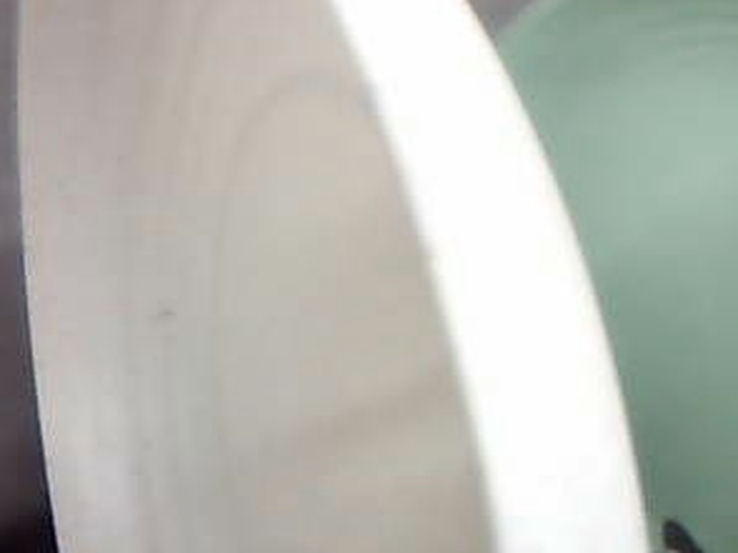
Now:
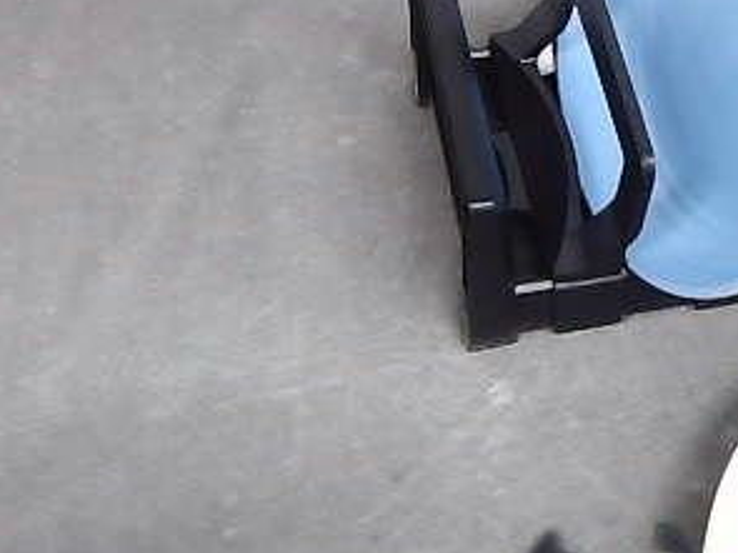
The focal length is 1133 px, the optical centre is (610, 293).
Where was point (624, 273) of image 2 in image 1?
out of view
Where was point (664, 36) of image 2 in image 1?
out of view
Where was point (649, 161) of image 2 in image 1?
out of view
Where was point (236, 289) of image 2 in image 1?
out of view
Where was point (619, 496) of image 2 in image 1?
out of view
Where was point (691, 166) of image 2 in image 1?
out of view
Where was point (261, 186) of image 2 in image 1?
out of view
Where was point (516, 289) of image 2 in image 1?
out of view
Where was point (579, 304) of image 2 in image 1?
out of view
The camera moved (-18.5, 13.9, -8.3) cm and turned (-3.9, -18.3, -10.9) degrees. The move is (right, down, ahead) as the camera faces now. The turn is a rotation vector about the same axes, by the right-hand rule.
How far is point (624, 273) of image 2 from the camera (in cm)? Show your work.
In image 1: out of view, so can't triangulate
Depth: about 37.2 cm
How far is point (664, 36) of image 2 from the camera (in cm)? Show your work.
In image 1: out of view, so can't triangulate
Depth: about 40.6 cm
